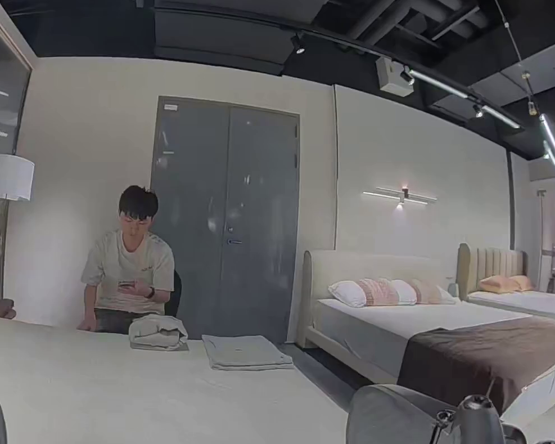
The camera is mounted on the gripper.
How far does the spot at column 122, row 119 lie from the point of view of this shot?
around 2.6 meters
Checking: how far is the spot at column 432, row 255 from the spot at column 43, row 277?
around 4.2 meters
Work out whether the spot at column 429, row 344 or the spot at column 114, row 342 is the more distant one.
the spot at column 429, row 344
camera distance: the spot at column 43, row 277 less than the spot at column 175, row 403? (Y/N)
N
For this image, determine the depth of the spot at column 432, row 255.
around 3.8 meters
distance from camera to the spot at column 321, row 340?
around 2.6 meters
